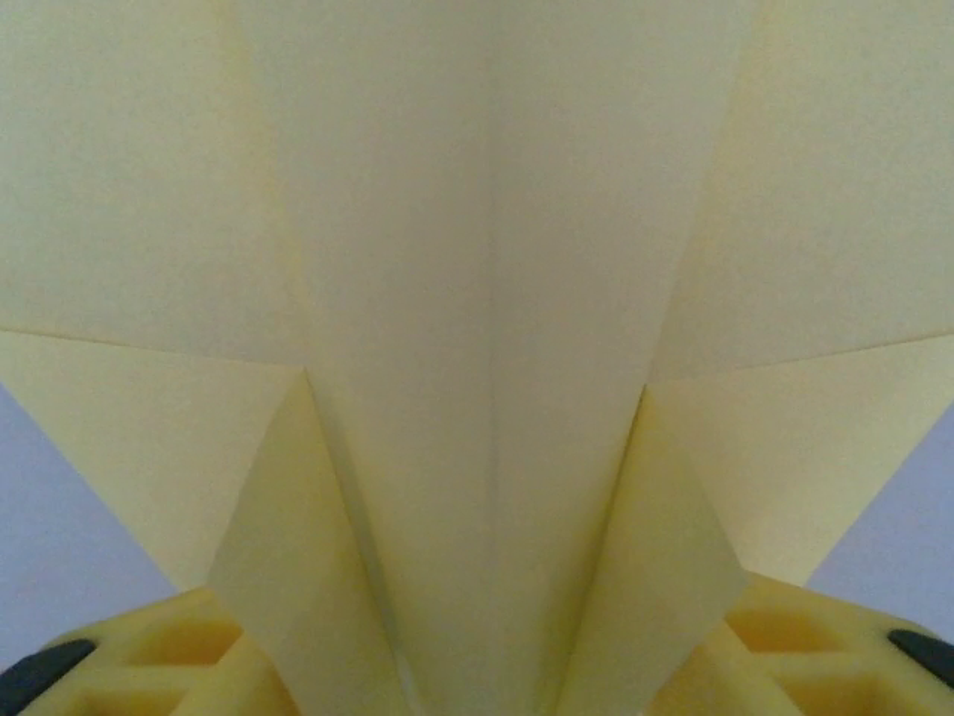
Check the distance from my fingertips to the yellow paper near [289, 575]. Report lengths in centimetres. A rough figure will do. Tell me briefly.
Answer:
That's about 3 cm.
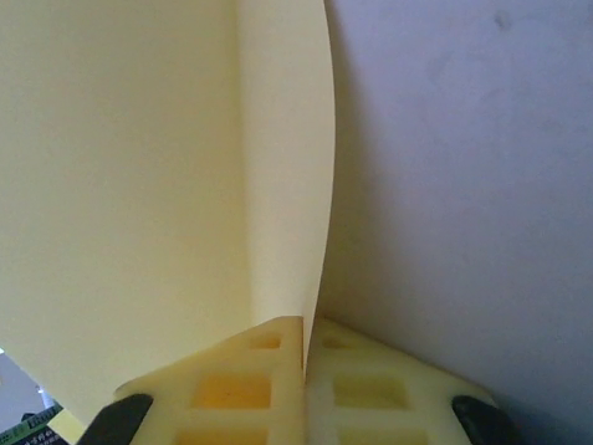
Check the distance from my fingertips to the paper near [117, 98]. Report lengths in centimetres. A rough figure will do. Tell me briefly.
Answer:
That's about 6 cm.
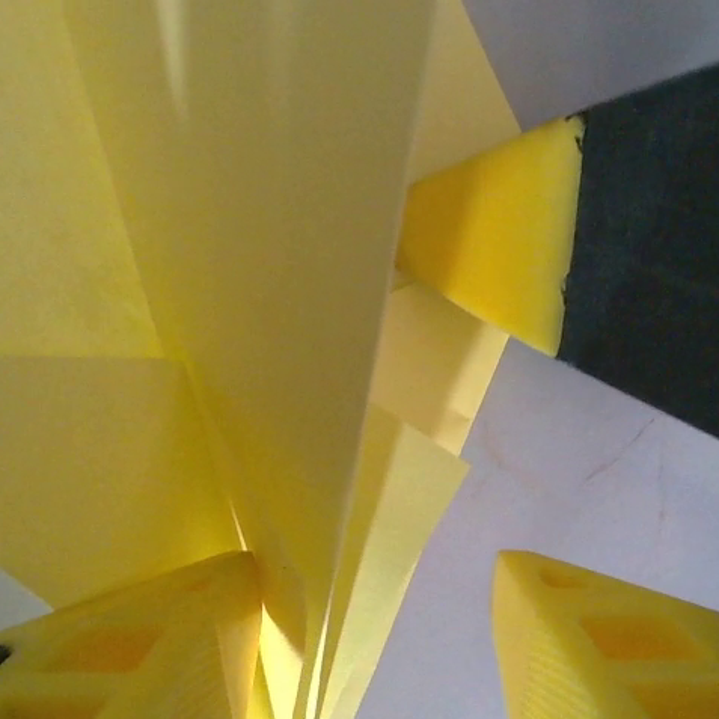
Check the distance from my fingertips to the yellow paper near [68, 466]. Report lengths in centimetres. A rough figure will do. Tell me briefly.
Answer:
That's about 5 cm.
